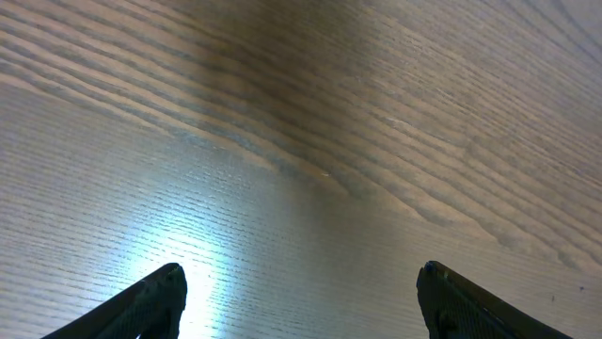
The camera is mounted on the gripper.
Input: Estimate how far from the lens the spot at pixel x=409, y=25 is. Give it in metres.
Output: roughly 0.244 metres
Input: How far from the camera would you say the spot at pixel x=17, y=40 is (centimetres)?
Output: roughly 18.4 centimetres
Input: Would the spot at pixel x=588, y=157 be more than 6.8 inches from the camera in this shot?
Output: yep
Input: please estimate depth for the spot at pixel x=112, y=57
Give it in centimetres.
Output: roughly 19.7 centimetres
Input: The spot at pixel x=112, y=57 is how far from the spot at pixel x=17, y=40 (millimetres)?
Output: roughly 51 millimetres
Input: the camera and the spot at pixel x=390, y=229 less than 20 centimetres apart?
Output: nope
